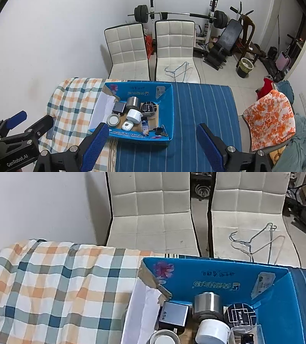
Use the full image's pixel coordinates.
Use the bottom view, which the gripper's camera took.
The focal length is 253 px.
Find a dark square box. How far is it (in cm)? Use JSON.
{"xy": [174, 316], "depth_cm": 54.8}
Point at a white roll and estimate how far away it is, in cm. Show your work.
Position in the image: (212, 334)
Edges: (198, 328), (228, 340)
Size in the image = sqrt((228 - 198)**2 + (340 - 328)**2) = 32 px
True size ~ 6.8 cm
Depth = focal length * true size / size in the image = 253 * 6.8 / 32 = 53.8 cm
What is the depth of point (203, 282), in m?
0.568
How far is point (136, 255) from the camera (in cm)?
69.4
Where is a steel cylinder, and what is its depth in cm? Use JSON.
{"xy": [208, 305], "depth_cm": 53.1}
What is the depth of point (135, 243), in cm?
116.0
